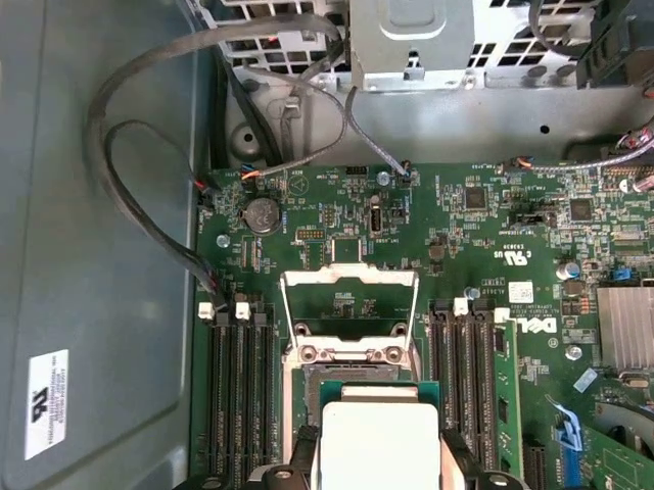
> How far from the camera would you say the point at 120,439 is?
166 mm or so.
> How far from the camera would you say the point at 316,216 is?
238 mm or so.
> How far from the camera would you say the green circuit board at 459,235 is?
231 mm or so.
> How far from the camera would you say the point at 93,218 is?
151 mm or so.
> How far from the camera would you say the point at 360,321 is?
229 mm or so.
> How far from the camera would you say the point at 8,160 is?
113 mm or so.
